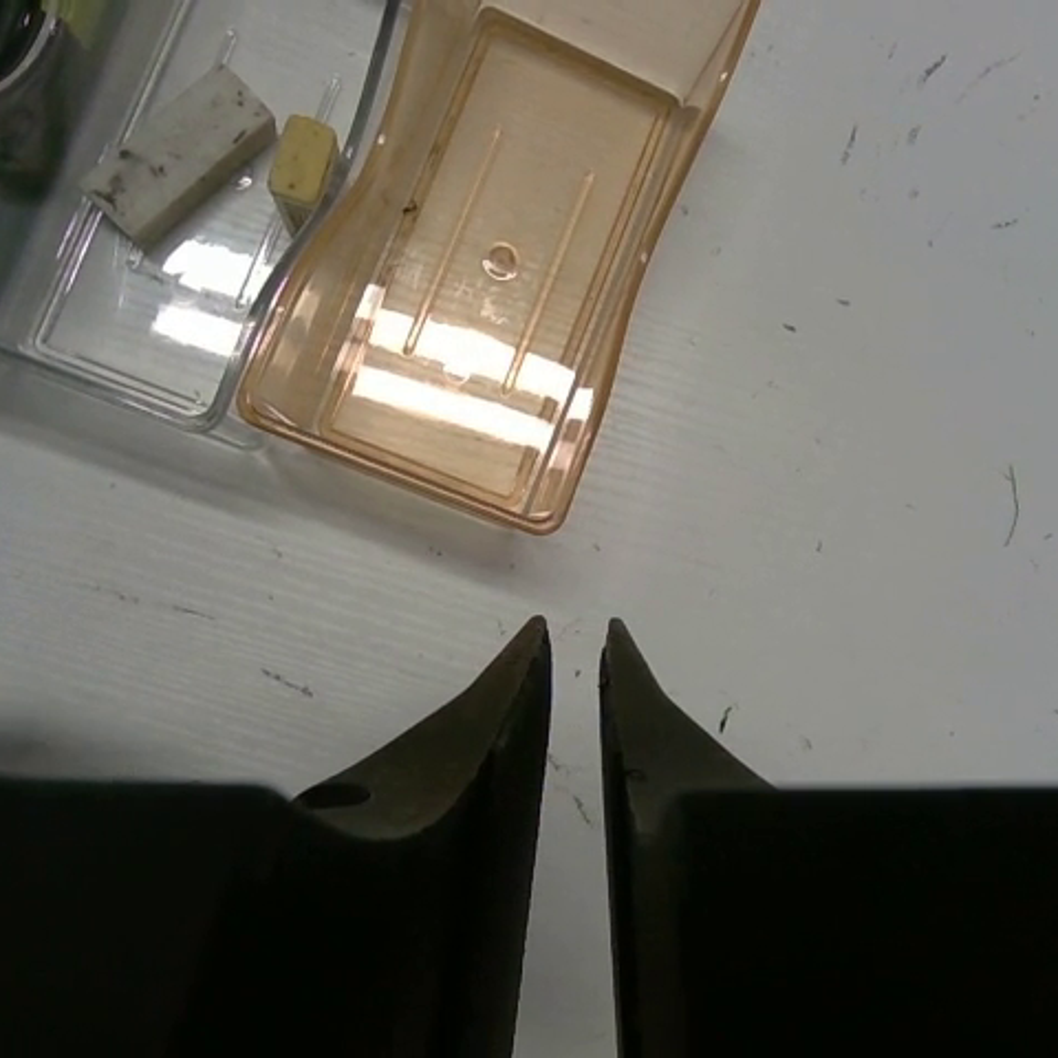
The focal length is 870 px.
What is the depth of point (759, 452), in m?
0.286
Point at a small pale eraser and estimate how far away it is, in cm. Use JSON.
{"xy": [217, 126], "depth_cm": 24.8}
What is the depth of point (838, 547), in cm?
29.1
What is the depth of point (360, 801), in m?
0.073
